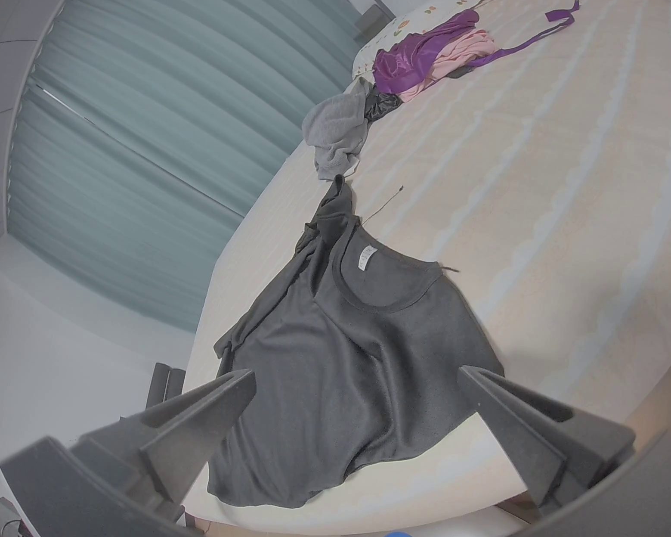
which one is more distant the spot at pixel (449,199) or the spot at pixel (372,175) the spot at pixel (372,175)
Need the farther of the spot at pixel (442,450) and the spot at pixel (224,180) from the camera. the spot at pixel (224,180)
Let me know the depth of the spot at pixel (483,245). roughly 6.5 inches
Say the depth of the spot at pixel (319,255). roughly 12.9 inches
